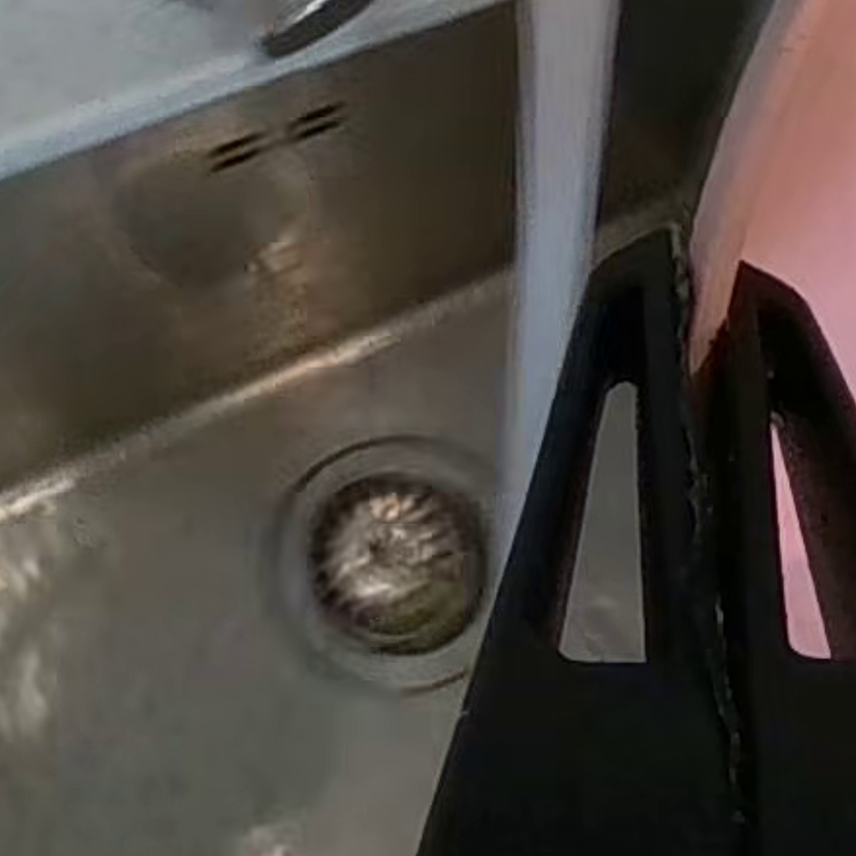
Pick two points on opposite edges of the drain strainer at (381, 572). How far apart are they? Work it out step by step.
Physical size ≈ 11.6 cm
Edges: (381, 440), (381, 683)
Apparent size = 683 − 440 = 243 px
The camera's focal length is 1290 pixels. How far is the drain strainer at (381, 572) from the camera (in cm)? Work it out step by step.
Distance = focal length × physical size ÷ apparent size = 1290 × 11.6 ÷ 243 = 61.6 cm
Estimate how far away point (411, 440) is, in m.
0.637
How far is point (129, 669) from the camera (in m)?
0.564
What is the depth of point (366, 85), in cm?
48.0
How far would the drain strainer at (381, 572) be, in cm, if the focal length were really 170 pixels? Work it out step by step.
Distance = focal length × physical size ÷ apparent size = 170 × 11.6 ÷ 243 = 8.1 cm
